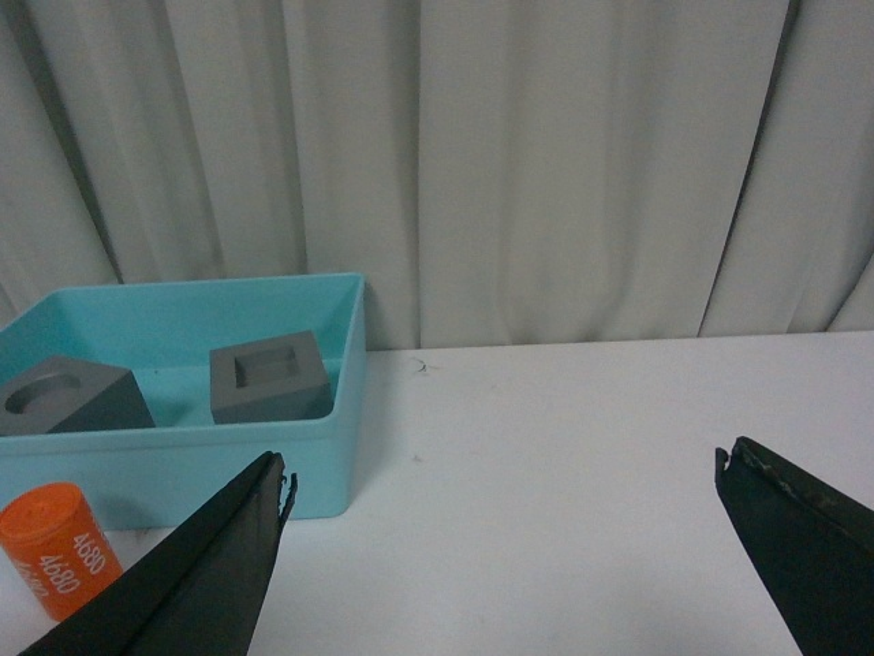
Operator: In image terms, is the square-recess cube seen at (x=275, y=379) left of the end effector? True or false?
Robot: true
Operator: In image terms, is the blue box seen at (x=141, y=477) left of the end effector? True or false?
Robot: true
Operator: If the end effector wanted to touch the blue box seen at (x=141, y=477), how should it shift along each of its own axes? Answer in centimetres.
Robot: 21.6 centimetres left, 20.5 centimetres down, 19.9 centimetres forward
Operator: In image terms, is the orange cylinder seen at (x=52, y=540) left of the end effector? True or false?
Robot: true
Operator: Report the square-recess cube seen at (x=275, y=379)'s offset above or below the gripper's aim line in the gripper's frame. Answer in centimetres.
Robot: 18.5 centimetres down
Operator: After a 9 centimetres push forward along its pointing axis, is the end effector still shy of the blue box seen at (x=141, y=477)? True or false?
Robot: true
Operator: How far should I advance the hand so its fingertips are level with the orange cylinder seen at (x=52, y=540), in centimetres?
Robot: 13.5 centimetres
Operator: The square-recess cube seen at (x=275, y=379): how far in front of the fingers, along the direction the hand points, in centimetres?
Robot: 29.2 centimetres
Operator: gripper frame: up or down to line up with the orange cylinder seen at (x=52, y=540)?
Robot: down
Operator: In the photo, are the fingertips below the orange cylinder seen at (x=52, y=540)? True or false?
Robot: false
